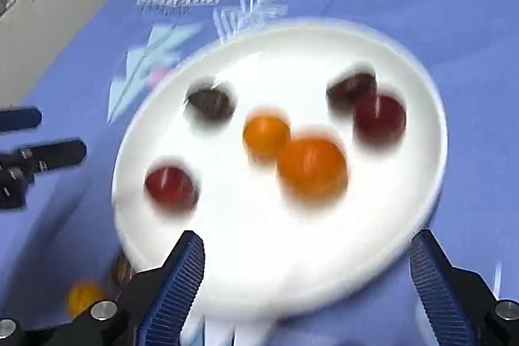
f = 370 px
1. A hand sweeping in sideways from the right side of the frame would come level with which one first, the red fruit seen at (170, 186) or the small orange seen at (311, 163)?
the small orange
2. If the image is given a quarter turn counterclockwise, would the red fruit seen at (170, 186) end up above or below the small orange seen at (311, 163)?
below
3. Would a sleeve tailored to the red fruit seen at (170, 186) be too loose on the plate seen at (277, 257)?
no
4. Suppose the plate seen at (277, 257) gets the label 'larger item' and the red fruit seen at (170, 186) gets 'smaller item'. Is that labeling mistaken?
no
